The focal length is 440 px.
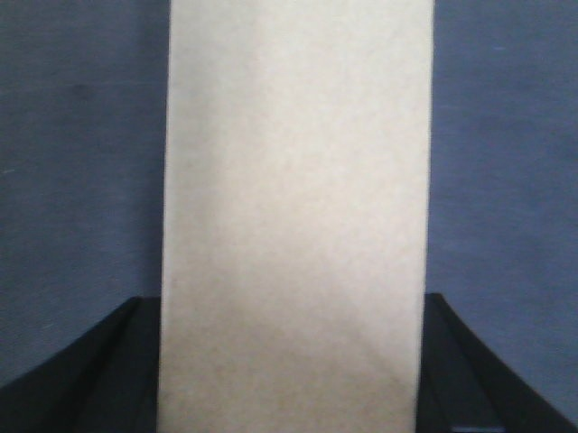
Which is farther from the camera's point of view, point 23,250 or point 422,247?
point 23,250

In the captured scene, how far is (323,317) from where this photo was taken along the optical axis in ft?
0.271

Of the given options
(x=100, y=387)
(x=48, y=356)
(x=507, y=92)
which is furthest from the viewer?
(x=507, y=92)

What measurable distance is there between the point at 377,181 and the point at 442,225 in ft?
0.629

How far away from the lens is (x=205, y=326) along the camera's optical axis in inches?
3.36

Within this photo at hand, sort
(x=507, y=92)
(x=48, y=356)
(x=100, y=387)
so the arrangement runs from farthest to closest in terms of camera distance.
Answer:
(x=507, y=92) > (x=48, y=356) > (x=100, y=387)

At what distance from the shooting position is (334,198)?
8.4 centimetres

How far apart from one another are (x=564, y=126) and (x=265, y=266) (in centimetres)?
26.2

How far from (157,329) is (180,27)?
0.208 ft

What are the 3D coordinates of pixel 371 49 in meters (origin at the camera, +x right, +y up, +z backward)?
(0.019, 0.030, -0.089)

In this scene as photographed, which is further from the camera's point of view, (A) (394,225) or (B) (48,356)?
(B) (48,356)

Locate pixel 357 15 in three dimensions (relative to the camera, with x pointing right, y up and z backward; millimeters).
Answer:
(16, 37, -90)

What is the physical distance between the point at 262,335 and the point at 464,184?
8.48 inches

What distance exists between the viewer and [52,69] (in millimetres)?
262

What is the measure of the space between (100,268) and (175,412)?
0.184m

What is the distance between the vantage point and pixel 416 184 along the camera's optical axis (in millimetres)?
88

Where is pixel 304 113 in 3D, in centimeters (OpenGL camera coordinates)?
(0.5, 1.7, -8.7)

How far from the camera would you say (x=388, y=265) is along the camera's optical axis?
8.4 cm

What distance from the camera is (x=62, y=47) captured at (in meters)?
0.264

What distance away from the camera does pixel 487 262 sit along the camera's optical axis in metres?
0.259

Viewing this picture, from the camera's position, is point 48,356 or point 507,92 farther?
point 507,92

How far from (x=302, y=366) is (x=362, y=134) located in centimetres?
4.5

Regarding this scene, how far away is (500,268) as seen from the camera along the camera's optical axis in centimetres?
25.9
